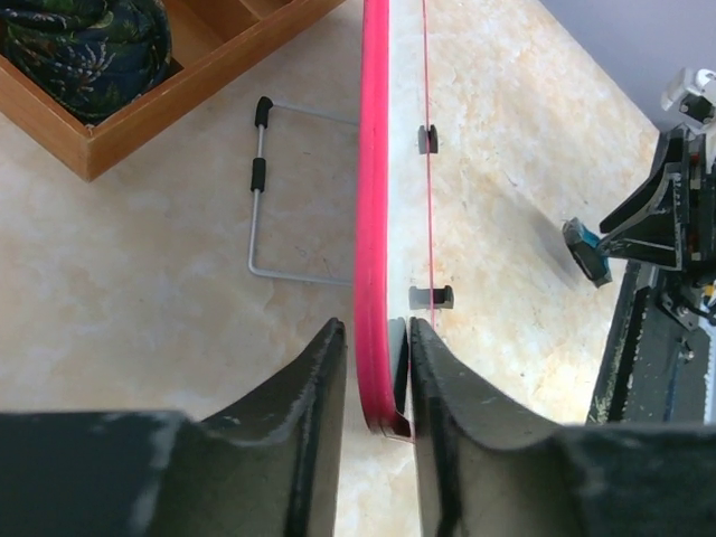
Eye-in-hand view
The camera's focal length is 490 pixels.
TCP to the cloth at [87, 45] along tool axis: 0.197m
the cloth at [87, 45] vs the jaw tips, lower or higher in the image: higher
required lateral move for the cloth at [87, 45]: left
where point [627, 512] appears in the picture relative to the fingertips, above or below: below
